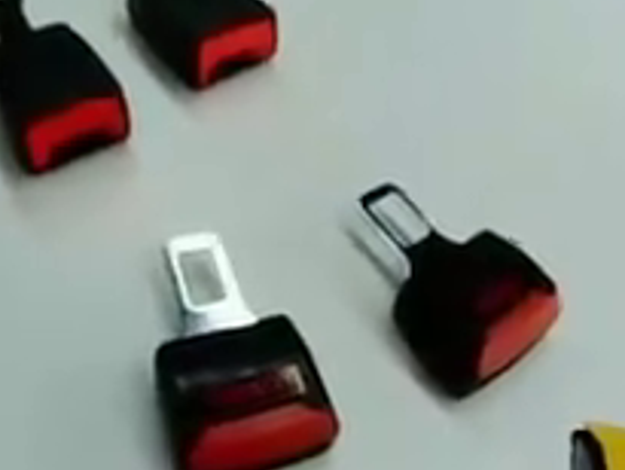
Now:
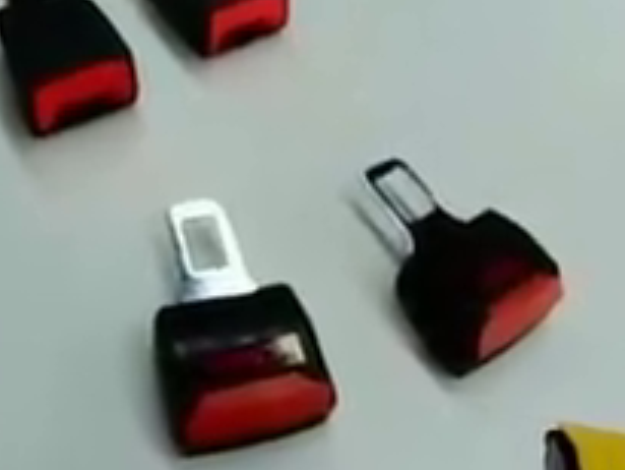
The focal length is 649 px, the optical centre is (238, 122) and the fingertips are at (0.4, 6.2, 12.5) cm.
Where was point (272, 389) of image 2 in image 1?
[275, 419]
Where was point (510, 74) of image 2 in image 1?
[498, 92]
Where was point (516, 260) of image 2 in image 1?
[513, 280]
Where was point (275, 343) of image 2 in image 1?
[277, 374]
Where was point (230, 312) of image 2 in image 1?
[231, 345]
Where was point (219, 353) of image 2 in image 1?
[221, 386]
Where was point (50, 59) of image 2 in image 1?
[42, 96]
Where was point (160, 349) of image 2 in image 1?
[162, 384]
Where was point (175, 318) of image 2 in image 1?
[176, 353]
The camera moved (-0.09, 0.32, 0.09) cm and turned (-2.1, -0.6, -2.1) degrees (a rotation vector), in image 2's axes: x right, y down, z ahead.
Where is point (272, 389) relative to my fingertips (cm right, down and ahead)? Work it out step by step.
Match in image 1: (275, 419)
Lens distortion: too large to triangulate
Estimated depth: about 18.4 cm
Right of the camera: about 1.0 cm
Down from the camera: about 8.0 cm
Offset = (right, down, depth) - fingertips = (1.0, 8.0, 18.4) - (0.4, 6.2, 12.5) = (0.6, 1.8, 5.9) cm
Would closing now pinch that exact spot? no
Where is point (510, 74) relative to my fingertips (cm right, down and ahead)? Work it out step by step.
Match in image 1: (498, 92)
Lens distortion: too large to triangulate
Estimated depth: about 32.2 cm
Right of the camera: about 14.4 cm
Down from the camera: about -2.5 cm
Offset = (right, down, depth) - fingertips = (14.4, -2.5, 32.2) - (0.4, 6.2, 12.5) = (14.0, -8.7, 19.7) cm
Would closing now pinch that exact spot? no
